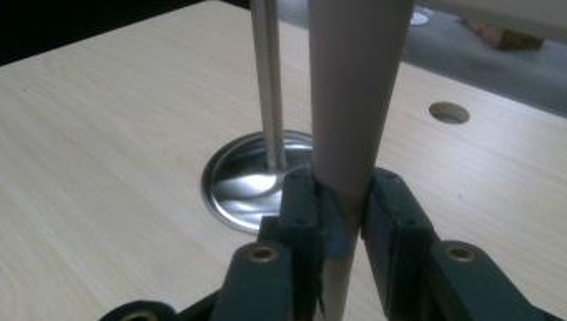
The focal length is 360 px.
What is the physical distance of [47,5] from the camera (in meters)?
0.741

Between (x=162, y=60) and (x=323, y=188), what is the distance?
0.539 metres

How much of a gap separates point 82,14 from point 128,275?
2.316ft

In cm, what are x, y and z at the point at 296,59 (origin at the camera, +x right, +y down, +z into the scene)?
(2.2, -15.6, 56.0)

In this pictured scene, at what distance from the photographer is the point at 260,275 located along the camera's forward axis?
0.211 feet

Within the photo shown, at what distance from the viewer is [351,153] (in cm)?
8.4

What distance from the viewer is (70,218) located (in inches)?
13.38

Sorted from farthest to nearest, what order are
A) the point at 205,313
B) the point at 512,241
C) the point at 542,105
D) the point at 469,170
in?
the point at 542,105 > the point at 469,170 > the point at 512,241 > the point at 205,313

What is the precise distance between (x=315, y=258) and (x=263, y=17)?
192 mm

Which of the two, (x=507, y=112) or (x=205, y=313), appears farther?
(x=507, y=112)

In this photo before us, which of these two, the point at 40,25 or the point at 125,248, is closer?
the point at 125,248

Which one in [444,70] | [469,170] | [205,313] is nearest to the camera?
[205,313]

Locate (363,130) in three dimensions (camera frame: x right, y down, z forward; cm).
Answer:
(1.8, -0.7, 7.9)

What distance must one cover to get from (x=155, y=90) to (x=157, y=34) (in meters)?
0.189

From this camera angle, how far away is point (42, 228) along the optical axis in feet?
1.091

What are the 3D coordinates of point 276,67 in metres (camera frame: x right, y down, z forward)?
(-0.004, -0.069, 0.271)

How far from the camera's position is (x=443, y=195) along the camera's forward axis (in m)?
0.346

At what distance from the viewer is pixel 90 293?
0.929 ft

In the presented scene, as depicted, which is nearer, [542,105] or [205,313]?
[205,313]

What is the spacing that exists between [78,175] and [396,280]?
1.268 ft

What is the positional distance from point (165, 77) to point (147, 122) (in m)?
0.110

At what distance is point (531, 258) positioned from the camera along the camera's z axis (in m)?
0.288

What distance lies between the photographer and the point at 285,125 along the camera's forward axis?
43.6cm
